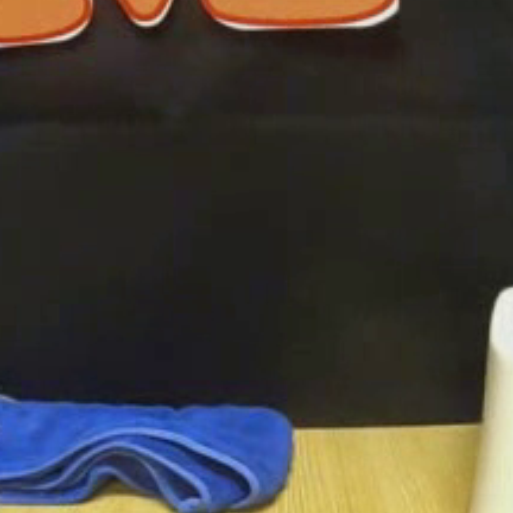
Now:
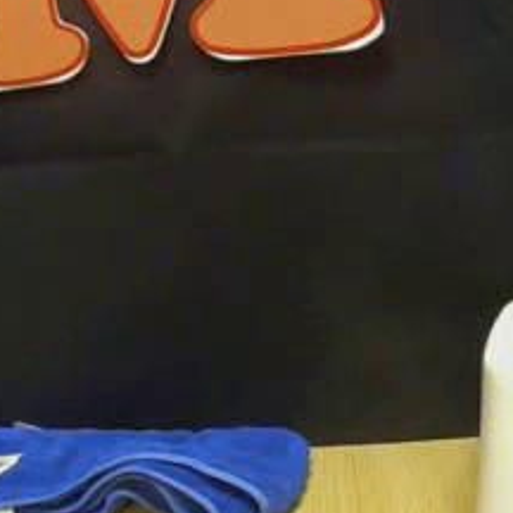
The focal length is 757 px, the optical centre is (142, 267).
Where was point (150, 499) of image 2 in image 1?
[135, 477]
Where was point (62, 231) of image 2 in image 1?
[51, 196]
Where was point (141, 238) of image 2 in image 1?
[133, 207]
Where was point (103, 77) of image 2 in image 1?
[106, 38]
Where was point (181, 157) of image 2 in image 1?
[181, 126]
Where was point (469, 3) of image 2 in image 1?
out of view
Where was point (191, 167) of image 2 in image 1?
[190, 136]
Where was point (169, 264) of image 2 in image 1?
[160, 235]
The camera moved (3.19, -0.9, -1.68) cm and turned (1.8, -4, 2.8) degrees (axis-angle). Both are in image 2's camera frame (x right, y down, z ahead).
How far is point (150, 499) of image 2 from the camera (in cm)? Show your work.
Match in image 1: (135, 477)
Lens distortion: too large to triangulate
Estimated depth ~ 51.4 cm
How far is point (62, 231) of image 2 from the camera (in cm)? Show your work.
Match in image 1: (51, 196)
Lens distortion: too large to triangulate
Estimated depth ~ 61.8 cm
